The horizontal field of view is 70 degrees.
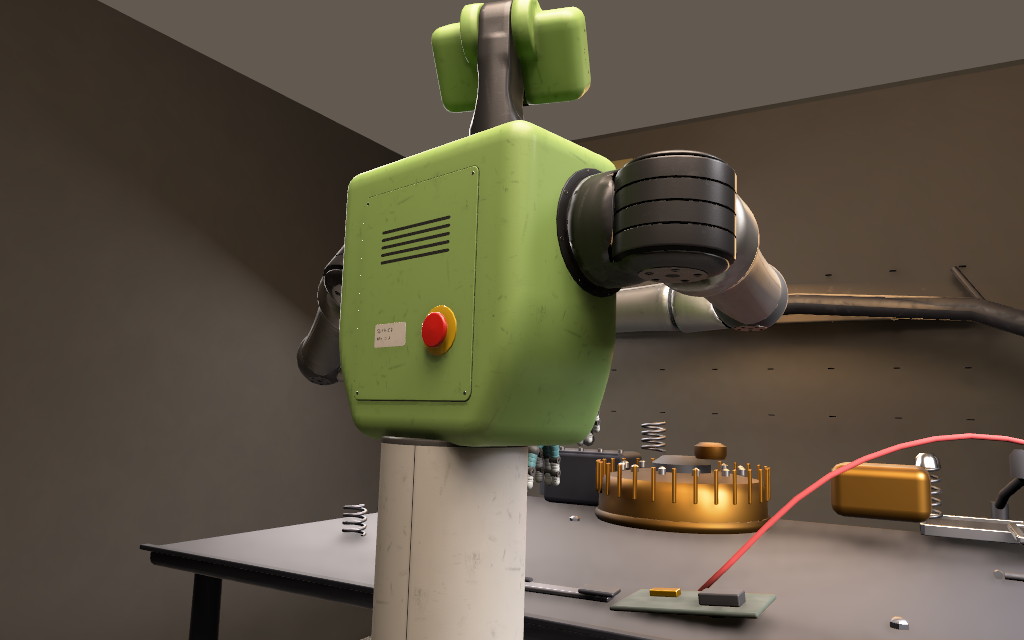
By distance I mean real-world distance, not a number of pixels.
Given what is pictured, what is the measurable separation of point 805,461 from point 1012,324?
883 millimetres

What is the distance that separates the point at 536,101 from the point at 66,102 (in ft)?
6.971

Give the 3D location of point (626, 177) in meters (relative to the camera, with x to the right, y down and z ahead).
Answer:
(0.100, -0.125, 0.639)

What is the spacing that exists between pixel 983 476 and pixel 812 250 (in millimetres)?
994

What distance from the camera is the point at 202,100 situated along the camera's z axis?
2.784m

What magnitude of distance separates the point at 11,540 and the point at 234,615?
3.017 feet

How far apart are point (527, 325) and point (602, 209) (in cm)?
12.3

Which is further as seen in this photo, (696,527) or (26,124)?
(26,124)

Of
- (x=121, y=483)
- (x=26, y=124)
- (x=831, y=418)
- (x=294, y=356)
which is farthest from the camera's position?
(x=294, y=356)

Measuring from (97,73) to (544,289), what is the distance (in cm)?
240.9

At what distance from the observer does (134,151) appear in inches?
99.83

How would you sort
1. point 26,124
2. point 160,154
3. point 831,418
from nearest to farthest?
1. point 26,124
2. point 160,154
3. point 831,418

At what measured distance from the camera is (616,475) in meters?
2.098

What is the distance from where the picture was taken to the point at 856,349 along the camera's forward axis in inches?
110.37

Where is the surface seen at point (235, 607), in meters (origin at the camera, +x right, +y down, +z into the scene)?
(-1.070, 1.113, 2.821)

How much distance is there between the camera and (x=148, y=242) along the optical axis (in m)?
2.568

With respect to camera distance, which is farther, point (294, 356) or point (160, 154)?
point (294, 356)

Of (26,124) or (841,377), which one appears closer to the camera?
(26,124)

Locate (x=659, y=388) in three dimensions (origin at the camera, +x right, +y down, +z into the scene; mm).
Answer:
(643, 298, 3174)

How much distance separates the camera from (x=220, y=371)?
9.202 ft

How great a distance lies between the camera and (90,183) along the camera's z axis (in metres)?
2.398

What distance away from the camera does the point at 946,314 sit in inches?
94.89

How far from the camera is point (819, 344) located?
2.872 meters
